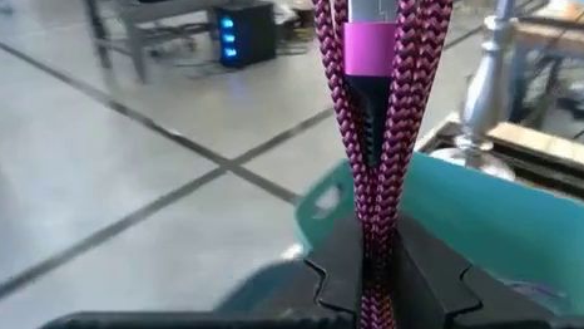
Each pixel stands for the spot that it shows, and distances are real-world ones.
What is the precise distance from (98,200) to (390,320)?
89.97 inches

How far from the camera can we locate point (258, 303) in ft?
1.040

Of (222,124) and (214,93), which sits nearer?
(222,124)

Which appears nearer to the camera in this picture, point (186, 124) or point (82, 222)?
point (82, 222)

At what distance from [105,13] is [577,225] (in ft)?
13.101

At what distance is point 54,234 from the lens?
193.8 cm

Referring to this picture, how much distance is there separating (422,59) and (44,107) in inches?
139.96

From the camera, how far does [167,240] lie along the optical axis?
73.60 inches

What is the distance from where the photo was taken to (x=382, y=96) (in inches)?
3.42

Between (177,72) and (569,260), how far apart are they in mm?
3660

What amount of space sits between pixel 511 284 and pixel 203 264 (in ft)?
4.883

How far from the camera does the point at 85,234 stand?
75.92 inches

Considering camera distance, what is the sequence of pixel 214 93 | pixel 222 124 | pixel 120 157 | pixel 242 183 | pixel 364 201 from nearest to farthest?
pixel 364 201, pixel 242 183, pixel 120 157, pixel 222 124, pixel 214 93

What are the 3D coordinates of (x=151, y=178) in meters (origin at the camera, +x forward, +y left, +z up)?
(2.288, 0.755, -0.079)

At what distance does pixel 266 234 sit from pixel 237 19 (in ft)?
7.412

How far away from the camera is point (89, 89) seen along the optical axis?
338.4 centimetres

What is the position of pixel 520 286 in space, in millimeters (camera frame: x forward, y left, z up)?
(396, -238, -127)

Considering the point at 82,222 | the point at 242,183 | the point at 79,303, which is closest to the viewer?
the point at 79,303

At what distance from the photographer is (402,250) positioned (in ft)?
0.265

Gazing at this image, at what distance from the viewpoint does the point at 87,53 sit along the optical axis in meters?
4.074

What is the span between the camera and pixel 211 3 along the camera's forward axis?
139.77 inches

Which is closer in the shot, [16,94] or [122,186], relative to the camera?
[122,186]

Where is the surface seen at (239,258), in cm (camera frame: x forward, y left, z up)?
(175.5, 21.6, -39.7)
